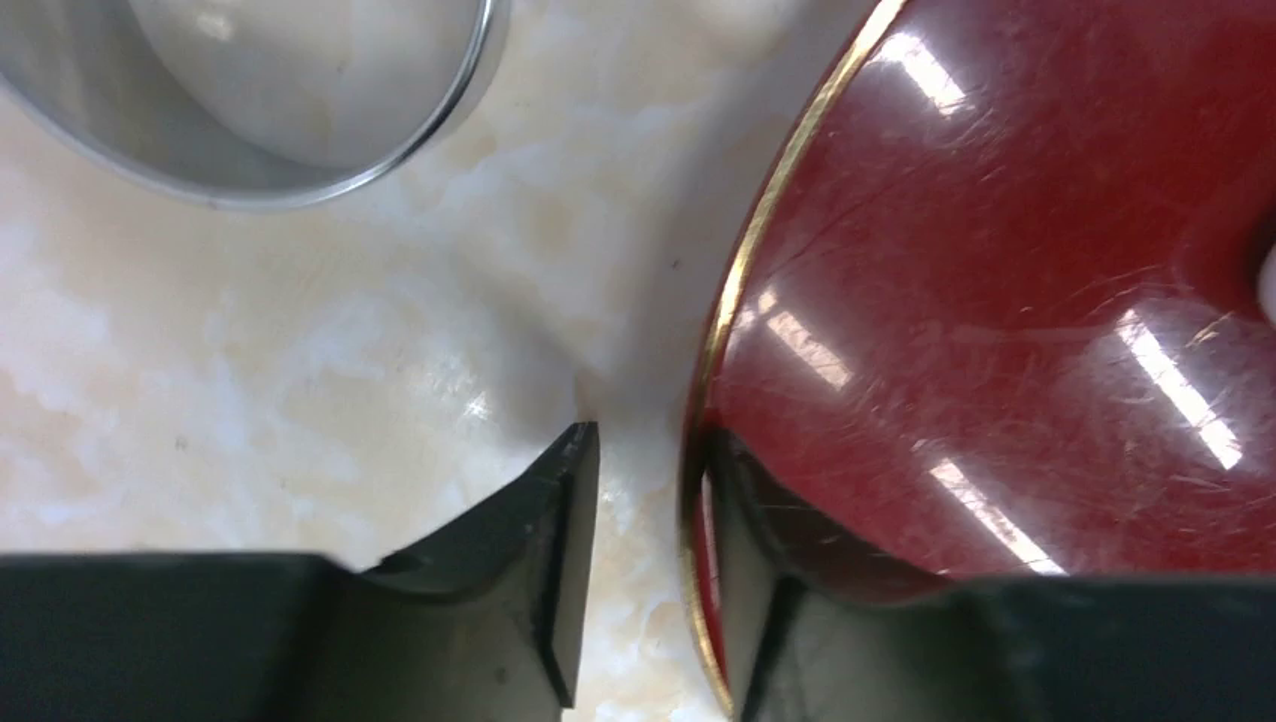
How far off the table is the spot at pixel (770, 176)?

roughly 0 millimeters

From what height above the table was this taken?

roughly 133 millimeters

